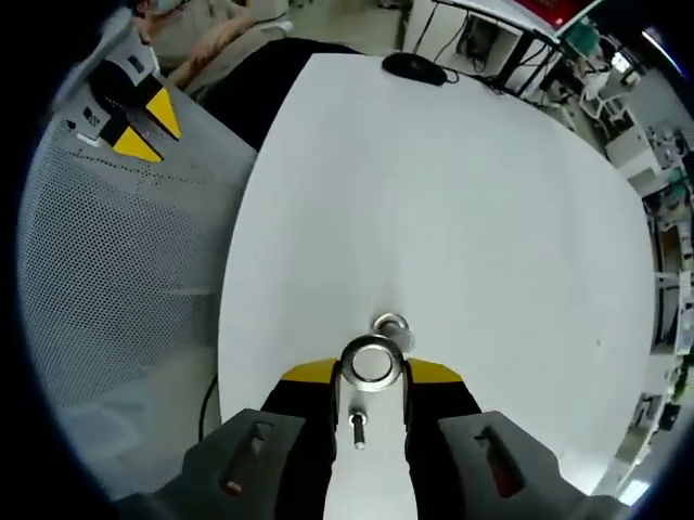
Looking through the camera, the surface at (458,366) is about 21.7 centimeters away.
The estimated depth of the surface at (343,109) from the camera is 27.1 centimeters.
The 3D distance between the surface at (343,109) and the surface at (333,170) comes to 10.9 centimeters.
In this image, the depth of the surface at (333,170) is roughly 25.1 centimeters.
